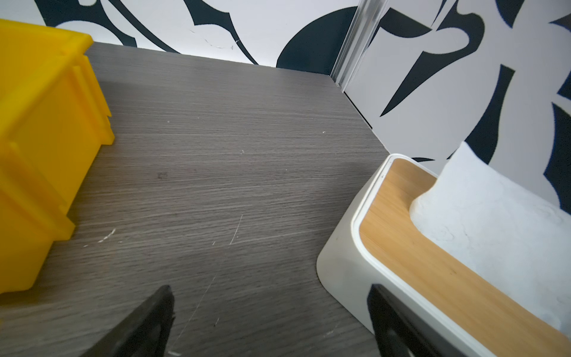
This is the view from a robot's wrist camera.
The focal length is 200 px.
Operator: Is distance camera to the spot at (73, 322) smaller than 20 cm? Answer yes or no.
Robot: yes
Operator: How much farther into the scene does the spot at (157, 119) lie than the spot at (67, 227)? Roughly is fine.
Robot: ~10 cm
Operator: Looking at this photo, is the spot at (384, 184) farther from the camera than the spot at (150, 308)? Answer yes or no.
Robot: yes
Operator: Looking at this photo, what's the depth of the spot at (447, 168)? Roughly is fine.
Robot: ~14 cm
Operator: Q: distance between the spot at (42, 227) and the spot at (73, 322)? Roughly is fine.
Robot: ~6 cm
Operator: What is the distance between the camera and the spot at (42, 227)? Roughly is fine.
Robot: ~12 cm
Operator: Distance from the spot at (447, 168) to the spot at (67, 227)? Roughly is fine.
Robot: ~27 cm
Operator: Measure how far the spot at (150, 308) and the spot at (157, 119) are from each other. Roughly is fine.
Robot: ~22 cm
